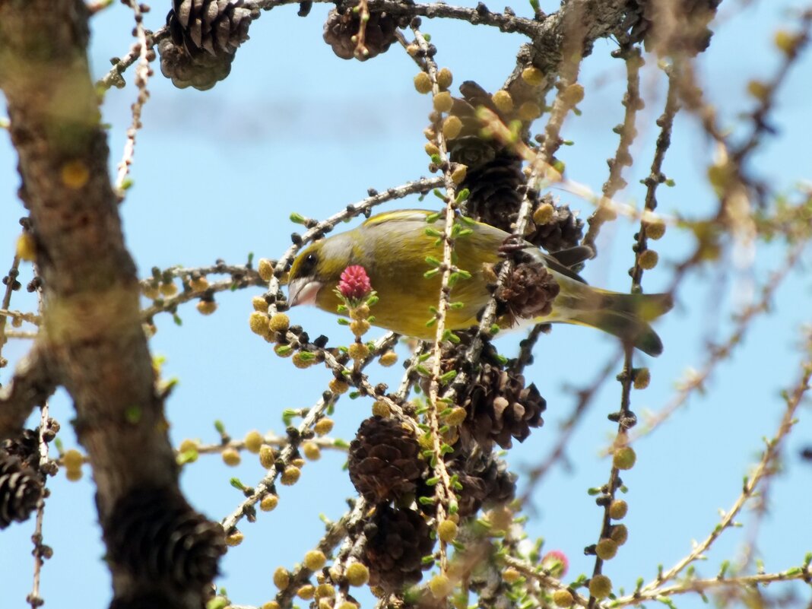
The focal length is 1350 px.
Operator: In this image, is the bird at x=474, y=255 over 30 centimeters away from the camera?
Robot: Yes
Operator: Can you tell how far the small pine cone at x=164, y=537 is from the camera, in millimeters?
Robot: 346
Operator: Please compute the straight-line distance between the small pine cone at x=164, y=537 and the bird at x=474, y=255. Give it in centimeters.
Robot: 22.1
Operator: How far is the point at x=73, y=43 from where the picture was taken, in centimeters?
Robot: 33.1
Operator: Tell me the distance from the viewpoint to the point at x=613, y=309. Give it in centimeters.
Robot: 56.8
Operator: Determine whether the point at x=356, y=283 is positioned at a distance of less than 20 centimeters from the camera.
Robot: No
